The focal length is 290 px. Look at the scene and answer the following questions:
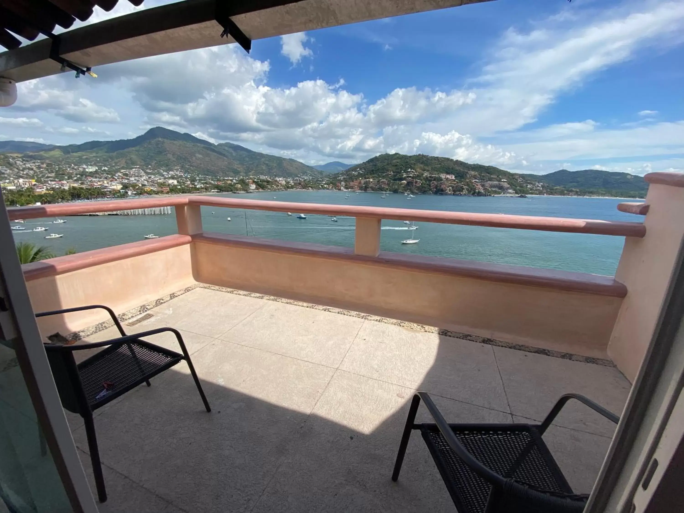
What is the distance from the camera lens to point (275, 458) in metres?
1.60

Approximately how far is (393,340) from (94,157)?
25.6 m

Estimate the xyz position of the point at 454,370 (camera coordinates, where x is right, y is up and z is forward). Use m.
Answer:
(0.92, -0.93, 2.36)

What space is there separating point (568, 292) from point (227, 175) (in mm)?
21739

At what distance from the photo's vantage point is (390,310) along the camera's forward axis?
3.17m

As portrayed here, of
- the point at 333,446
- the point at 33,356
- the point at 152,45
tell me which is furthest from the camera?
the point at 152,45

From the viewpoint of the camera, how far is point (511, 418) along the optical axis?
192 cm

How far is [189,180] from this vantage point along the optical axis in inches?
563

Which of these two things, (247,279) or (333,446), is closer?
(333,446)

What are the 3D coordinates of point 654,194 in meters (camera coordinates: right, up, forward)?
(2.35, 0.47, 2.19)

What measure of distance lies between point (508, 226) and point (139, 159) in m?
27.9

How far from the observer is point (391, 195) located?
24.8 m

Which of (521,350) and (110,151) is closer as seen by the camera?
(521,350)

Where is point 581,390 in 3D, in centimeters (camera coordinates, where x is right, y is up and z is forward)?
(180, -101, 218)

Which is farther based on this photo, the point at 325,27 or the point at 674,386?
the point at 325,27

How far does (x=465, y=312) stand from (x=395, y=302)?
2.30 feet

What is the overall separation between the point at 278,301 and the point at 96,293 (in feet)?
5.94

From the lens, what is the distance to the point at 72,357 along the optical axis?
4.05 ft

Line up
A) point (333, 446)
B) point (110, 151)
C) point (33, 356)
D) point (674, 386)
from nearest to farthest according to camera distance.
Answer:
point (674, 386)
point (33, 356)
point (333, 446)
point (110, 151)

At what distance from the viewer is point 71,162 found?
14664mm

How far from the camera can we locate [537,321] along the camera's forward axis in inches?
105

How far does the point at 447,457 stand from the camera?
121 centimetres

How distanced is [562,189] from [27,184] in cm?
1727
